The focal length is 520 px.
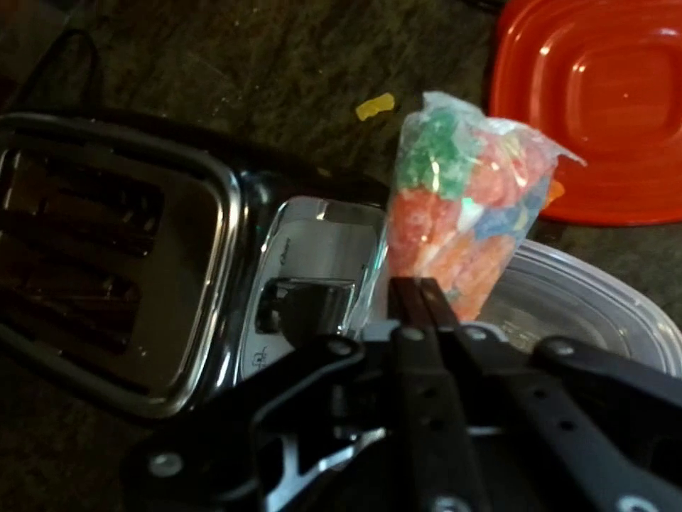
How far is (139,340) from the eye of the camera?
0.25 m

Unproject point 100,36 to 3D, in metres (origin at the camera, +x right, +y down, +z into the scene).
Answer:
(-0.255, -0.232, 0.542)

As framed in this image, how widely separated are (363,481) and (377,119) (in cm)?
35.1

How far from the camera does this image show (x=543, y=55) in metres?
0.35

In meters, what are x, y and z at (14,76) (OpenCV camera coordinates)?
(-0.371, -0.204, 0.576)

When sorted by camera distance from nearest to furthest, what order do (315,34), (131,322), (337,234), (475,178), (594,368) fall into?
(594,368), (475,178), (131,322), (337,234), (315,34)

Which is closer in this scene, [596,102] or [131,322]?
[131,322]

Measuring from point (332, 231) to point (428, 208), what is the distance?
125 mm

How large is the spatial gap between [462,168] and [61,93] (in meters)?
0.54

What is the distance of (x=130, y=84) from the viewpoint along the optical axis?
518mm

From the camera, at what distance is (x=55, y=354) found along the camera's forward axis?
27.0 centimetres

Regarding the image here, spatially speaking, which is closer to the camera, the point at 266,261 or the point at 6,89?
the point at 266,261

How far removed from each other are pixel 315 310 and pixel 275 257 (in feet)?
0.11

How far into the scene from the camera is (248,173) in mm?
241

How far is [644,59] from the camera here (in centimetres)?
32.5

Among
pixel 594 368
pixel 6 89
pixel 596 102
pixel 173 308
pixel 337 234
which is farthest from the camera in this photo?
pixel 6 89

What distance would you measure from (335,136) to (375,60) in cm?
6.6

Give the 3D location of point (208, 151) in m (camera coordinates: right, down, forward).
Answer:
(-0.062, -0.049, 0.241)

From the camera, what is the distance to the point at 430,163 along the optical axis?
0.558 feet

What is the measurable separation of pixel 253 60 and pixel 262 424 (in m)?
0.42

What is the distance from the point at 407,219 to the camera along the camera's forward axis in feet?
0.56

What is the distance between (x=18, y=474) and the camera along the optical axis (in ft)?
1.79

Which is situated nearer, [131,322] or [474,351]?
[474,351]
